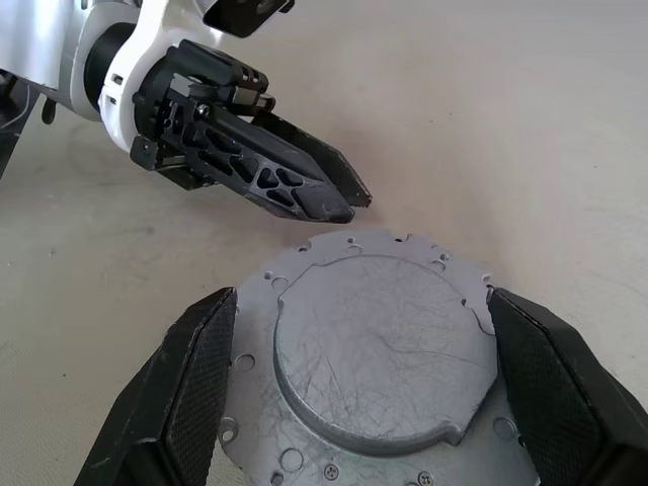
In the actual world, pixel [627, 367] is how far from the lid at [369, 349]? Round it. Around 4 inches.
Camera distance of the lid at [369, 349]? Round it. Looks like 4 inches.
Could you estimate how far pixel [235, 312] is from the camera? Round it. Close to 4 inches.
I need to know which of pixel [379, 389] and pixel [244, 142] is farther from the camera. Pixel [244, 142], by depth.
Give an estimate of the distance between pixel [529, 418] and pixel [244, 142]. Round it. I get 5 inches.
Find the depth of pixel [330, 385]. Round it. Close to 3 inches.
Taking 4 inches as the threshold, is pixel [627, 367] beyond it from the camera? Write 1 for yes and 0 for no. 1
